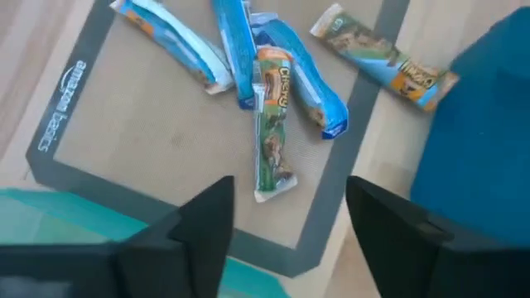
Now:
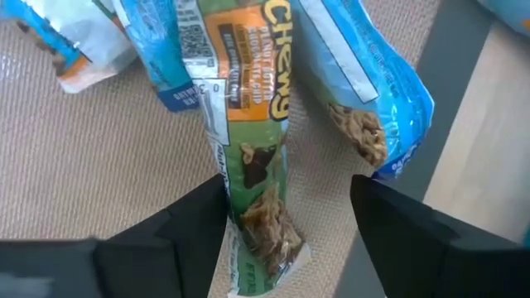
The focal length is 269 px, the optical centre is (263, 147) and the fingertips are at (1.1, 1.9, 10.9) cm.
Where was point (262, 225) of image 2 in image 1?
[271, 150]
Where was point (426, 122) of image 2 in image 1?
[344, 116]
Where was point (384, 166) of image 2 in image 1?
[325, 130]
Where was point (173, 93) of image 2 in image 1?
[245, 100]
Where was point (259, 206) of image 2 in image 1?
[271, 139]
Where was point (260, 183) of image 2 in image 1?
[272, 129]
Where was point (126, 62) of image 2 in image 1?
[229, 86]
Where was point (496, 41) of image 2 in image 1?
[383, 97]
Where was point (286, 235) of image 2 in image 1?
[282, 164]
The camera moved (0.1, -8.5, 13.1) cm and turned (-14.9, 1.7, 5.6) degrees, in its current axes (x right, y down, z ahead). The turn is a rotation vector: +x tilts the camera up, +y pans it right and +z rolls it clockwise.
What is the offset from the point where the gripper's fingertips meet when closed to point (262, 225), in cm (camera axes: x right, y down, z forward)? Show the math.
Same point in image 1: (271, 150)
Lens distortion: small
Corrected for the turn = (271, 150) rotated by (14.9, -1.7, -5.6) degrees = (260, 78)
Parallax in y = 78 − 225 = -147 px
Pixels from centre = 78 − 147 = -69 px
Depth = (focal length × move down − pixels from centre × move ahead) / parallax = (269 × (-8.5) − (-69) × 13.1) / (-147) = (-2286.5 − (-903.9)) / (-147) = -1382.6 / (-147) = 9.4 cm
Right of the camera = (x − centre x) × depth / focal length = (262 − 263) × 9.4 / 269 = 0.0 cm
Down from the camera = (y − centre y) × depth / focal length = (225 − 147) × 9.4 / 269 = 2.7 cm
From the fingertips = (right, down, depth) − fingertips = (0.0, 2.7, 9.4) − (1.1, 1.9, 10.9) = (-1.1, 0.8, -1.5) cm
Would the fingertips close on that exact spot? yes
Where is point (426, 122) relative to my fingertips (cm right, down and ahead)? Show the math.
Same point in image 1: (344, 116)
Lens distortion: small
Corrected for the turn = (344, 116) rotated by (14.9, -1.7, -5.6) degrees = (334, 34)
Parallax in x = 334 − 426 = -92 px
Pixels from centre = 334 − 263 = 71 px
Depth = (focal length × move right − pixels from centre × move ahead) / parallax = (269 × 0.1 − 71 × 13.1) / (-92) = (26.9 − 930.1) / (-92) = -903.2 / (-92) = 9.8 cm
Right of the camera = (x − centre x) × depth / focal length = (426 − 263) × 9.8 / 269 = 5.9 cm
Down from the camera = (y − centre y) × depth / focal length = (122 − 147) × 9.8 / 269 = -0.9 cm
From the fingertips = (right, down, depth) − fingertips = (5.9, -0.9, 9.8) − (1.1, 1.9, 10.9) = (4.8, -2.8, -1.1) cm
Would the fingertips close on that exact spot? no
